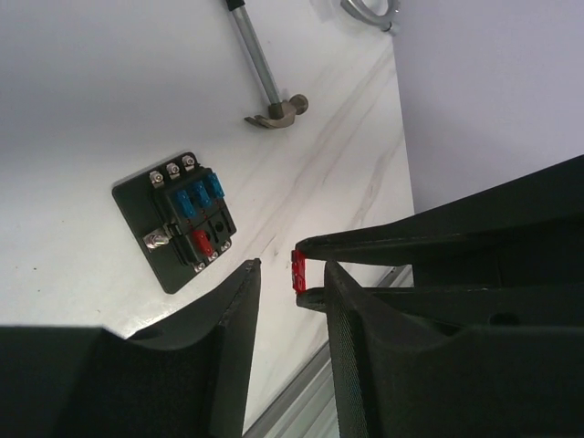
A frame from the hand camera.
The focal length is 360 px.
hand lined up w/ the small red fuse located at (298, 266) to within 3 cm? yes
